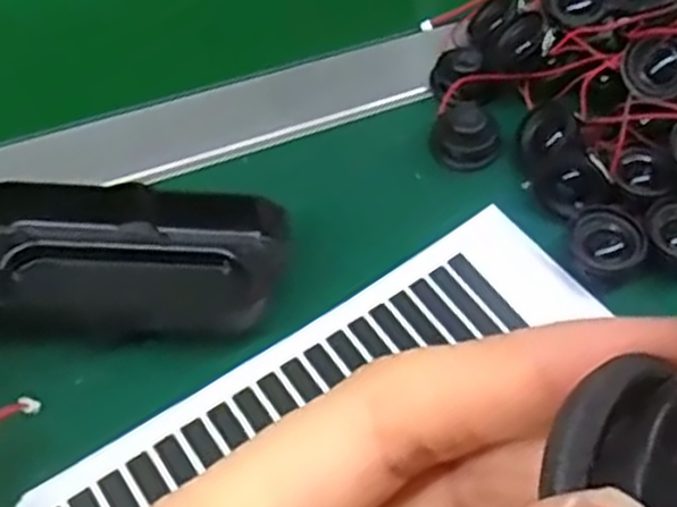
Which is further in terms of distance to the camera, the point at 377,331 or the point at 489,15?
the point at 489,15

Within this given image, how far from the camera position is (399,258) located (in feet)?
1.13

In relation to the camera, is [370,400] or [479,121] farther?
[479,121]

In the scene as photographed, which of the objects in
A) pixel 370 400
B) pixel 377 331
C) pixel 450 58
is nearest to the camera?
pixel 370 400

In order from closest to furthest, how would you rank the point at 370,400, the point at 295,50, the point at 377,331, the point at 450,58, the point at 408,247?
the point at 370,400, the point at 377,331, the point at 408,247, the point at 450,58, the point at 295,50

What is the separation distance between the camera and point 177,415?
30.2cm

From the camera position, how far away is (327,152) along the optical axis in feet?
1.19

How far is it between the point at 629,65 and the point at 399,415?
0.29 m

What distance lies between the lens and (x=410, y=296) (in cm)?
32.3

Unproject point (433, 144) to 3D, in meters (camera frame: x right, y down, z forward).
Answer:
(0.040, -0.046, 0.370)

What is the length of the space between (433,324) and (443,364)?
0.21m

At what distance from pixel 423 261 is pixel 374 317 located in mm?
30

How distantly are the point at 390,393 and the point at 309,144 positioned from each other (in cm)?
25.6

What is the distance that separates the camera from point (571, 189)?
341 mm

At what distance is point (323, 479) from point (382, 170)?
259mm

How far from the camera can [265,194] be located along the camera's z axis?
0.35 m

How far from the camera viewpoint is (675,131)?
33.2cm

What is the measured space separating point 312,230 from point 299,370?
2.31 inches

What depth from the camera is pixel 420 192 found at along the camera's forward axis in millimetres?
361

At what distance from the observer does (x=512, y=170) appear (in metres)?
0.37

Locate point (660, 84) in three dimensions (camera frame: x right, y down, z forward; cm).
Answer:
(13.4, -7.0, 35.1)

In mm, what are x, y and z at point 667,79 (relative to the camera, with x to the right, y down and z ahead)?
(138, -73, 352)

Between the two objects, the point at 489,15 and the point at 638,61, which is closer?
the point at 638,61
